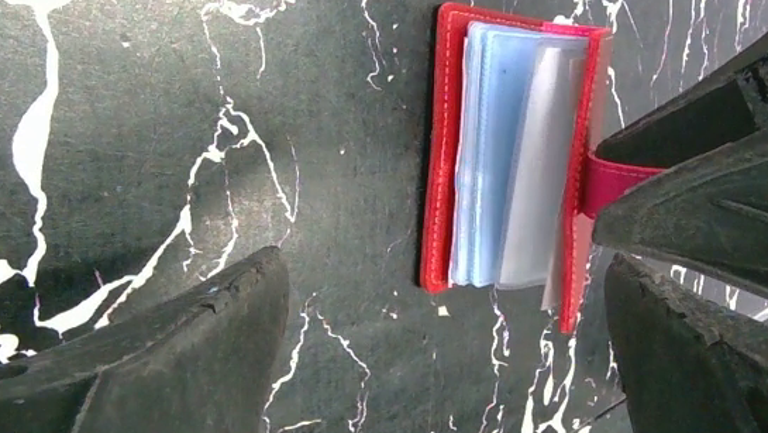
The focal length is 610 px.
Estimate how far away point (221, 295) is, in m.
0.109
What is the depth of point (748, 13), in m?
0.401
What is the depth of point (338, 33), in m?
0.184
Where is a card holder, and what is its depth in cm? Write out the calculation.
Location: (520, 66)
Edge pixels: (533, 284), (553, 24)
Span in pixels = sqrt((553 - 533)^2 + (284 - 24)^2) = 261 px
Actual span ≈ 9.7 cm
Distance from the camera = focal length * actual span / span in pixels = 610 * 9.7 / 261 = 22.7 cm
